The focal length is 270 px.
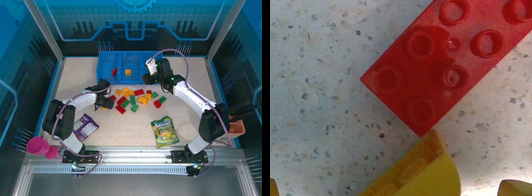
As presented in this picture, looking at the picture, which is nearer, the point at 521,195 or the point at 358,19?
the point at 521,195

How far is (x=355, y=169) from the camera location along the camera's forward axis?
12.2 cm

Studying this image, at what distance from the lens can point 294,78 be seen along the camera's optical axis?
117 millimetres

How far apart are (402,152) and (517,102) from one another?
0.053 metres

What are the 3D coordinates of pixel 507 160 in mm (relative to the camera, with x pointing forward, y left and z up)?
(120, -46, -27)

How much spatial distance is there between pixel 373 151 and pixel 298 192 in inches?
1.63

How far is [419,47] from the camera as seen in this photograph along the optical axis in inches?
3.76

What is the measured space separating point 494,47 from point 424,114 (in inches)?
1.31

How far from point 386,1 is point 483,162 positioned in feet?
0.264

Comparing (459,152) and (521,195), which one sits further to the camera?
(459,152)

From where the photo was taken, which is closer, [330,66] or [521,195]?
[521,195]

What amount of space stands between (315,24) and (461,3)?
6.0cm

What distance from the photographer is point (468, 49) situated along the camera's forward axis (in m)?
0.096

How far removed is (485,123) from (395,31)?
0.055m

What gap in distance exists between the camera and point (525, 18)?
0.092 metres

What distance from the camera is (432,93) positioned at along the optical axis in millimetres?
96

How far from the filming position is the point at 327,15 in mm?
113

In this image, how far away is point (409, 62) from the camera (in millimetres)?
96

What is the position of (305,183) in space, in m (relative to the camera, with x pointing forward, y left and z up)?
(0.124, 0.044, -0.040)

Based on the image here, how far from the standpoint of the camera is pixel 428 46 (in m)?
0.095

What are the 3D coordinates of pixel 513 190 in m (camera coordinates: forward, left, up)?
(0.084, -0.034, -0.028)
